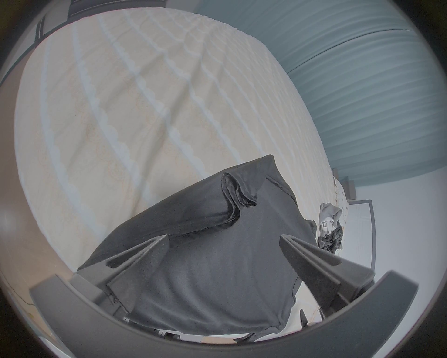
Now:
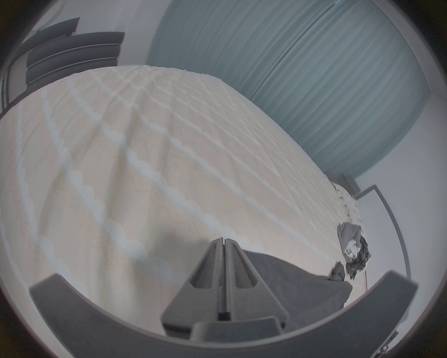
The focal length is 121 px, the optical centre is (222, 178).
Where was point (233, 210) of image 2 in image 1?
[250, 116]
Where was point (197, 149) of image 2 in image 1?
[238, 80]
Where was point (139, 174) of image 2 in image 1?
[207, 74]
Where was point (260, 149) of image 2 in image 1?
[279, 104]
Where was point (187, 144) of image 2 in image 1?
[233, 75]
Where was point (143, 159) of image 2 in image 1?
[209, 70]
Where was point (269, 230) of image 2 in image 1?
[268, 142]
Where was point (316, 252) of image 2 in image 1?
[297, 191]
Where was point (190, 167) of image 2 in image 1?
[232, 85]
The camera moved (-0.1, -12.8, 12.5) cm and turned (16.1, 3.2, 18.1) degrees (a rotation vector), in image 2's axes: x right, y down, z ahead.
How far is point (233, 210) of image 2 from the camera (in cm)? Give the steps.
In image 1: (250, 116)
Lens distortion: too large to triangulate
Estimated depth ~ 17.9 cm
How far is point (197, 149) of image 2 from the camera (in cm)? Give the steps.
In image 1: (238, 80)
Lens distortion: too large to triangulate
Estimated depth ~ 21.1 cm
